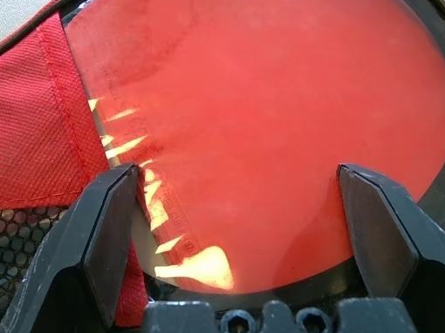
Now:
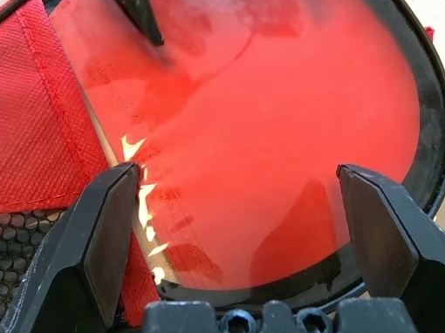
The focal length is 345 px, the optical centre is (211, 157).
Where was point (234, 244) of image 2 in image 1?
[234, 249]
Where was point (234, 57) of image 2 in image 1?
[242, 59]
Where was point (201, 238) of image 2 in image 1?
[199, 241]
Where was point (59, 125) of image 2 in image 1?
[64, 128]
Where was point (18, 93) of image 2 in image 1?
[30, 99]
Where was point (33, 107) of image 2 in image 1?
[41, 111]
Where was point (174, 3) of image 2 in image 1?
[184, 11]
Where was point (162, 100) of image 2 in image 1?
[166, 103]
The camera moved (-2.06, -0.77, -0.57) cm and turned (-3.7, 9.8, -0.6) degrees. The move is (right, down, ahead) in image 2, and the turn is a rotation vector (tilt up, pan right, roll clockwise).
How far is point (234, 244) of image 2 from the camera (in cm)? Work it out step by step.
In image 1: (234, 249)
Lens distortion: small
Corrected for the turn = (234, 249) rotated by (3.7, -9.8, 0.6) degrees = (174, 226)
Parallax in x = 174 - 234 = -60 px
Pixels from centre = 174 - 211 = -37 px
Depth = (focal length × move right - pixels from centre × move ahead) / parallax = (345 × (-2.06) - (-37) × (-0.57)) / (-60) = (-710.7 - 21.09) / (-60) = -731.79 / (-60) = 12.2 cm
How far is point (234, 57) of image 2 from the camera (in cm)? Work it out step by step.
In image 1: (242, 59)
Lens distortion: small
Corrected for the turn = (242, 59) rotated by (3.7, -9.8, 0.6) degrees = (184, 35)
Parallax in x = 184 - 234 = -50 px
Pixels from centre = 184 - 211 = -27 px
Depth = (focal length × move right - pixels from centre × move ahead) / parallax = (345 × (-2.06) - (-27) × (-0.57)) / (-50) = (-710.7 - 15.39) / (-50) = -726.09 / (-50) = 14.5 cm
